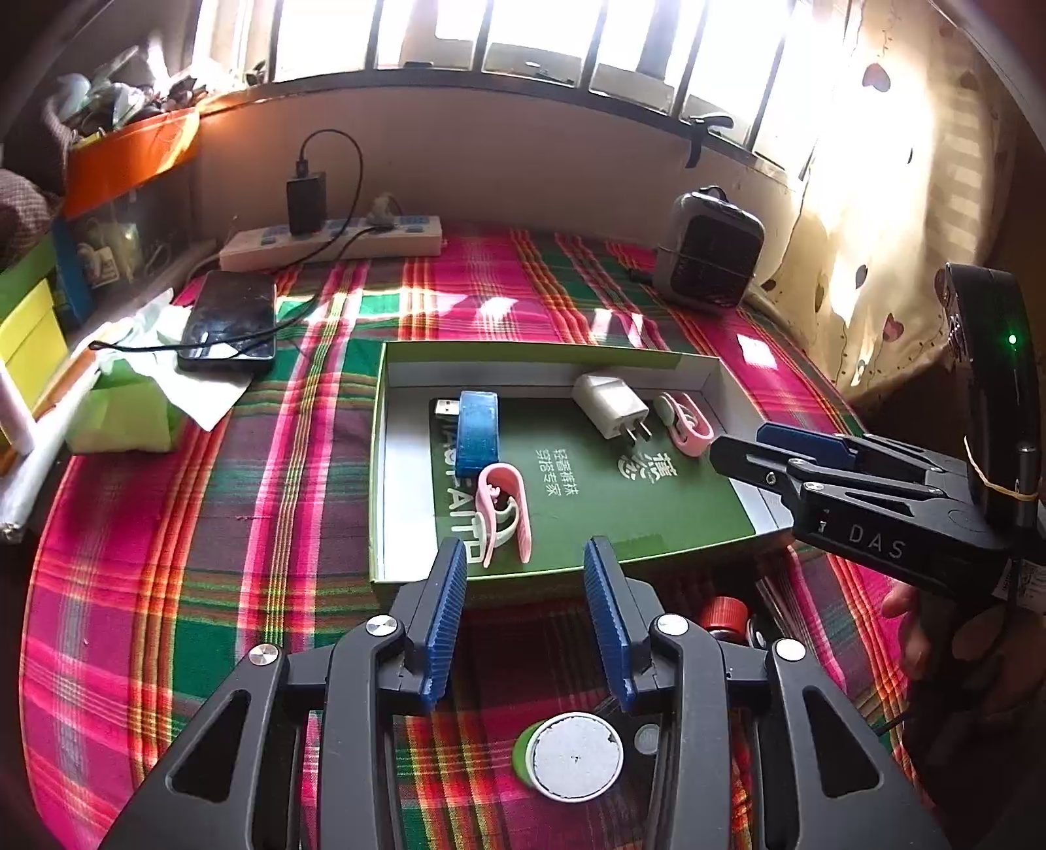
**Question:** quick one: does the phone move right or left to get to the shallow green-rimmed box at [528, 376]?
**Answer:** right

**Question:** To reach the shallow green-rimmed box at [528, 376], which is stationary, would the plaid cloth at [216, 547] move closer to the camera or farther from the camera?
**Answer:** farther

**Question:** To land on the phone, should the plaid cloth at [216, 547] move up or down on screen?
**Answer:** up

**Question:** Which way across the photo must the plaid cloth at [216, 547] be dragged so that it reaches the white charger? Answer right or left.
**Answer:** right

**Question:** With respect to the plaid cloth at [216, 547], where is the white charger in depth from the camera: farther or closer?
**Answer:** farther

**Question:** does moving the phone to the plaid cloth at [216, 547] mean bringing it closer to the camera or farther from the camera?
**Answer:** closer

